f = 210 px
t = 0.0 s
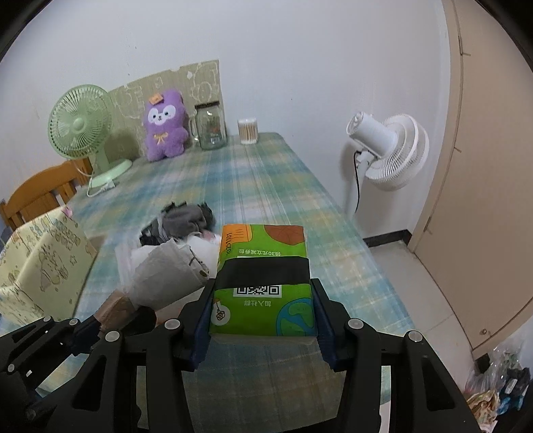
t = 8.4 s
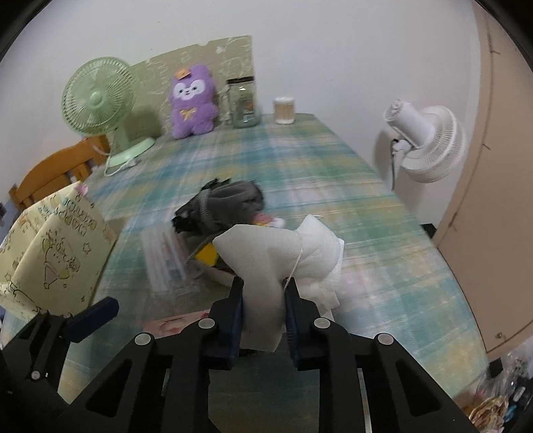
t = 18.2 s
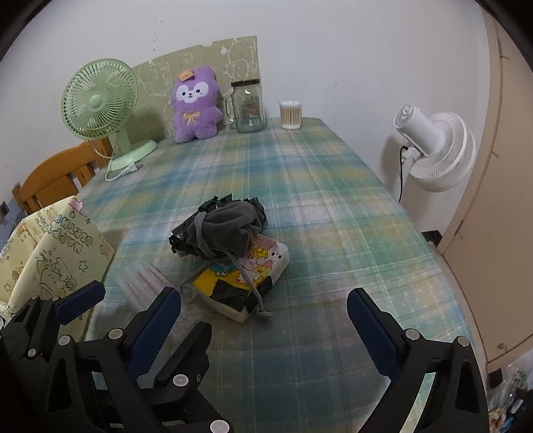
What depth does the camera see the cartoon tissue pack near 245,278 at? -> Approximately 15 centimeters
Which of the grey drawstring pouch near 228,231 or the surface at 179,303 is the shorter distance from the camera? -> The surface at 179,303
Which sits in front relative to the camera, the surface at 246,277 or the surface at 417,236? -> The surface at 246,277
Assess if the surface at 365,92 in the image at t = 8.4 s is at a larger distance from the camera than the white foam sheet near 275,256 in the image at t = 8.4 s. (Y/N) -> Y
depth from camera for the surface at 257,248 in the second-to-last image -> Approximately 11 centimeters
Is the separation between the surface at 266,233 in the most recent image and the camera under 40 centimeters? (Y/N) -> Y
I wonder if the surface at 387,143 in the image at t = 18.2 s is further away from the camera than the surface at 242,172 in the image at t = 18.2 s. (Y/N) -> Y
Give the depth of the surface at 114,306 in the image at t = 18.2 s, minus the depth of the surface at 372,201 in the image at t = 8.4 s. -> -8 centimeters
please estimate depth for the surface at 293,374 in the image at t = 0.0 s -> Approximately 13 centimeters
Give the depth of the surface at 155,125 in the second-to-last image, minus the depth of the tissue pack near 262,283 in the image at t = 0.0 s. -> 48 centimeters
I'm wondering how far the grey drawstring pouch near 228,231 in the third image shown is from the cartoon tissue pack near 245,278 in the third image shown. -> Approximately 4 centimeters
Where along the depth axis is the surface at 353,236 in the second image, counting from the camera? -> Approximately 20 centimeters
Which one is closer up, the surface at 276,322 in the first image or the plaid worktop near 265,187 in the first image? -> The surface at 276,322 in the first image
